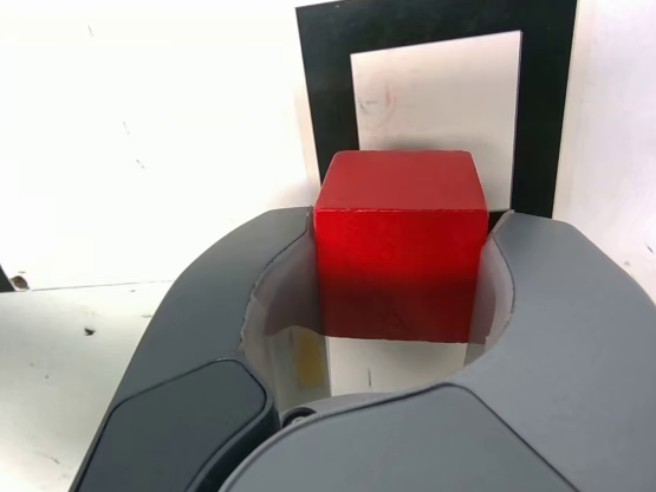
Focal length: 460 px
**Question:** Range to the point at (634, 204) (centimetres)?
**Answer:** Roughly 20 centimetres from the viewpoint.

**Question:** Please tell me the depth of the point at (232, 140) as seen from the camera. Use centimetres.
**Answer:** That's 19 centimetres.

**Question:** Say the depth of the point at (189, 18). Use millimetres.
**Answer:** The camera is 170 millimetres from the point at (189, 18).

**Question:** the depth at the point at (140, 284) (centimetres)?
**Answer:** Depth: 23 centimetres.

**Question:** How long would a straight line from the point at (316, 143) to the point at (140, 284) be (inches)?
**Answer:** Somewhere around 5 inches.

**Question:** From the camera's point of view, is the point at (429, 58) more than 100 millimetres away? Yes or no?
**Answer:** yes

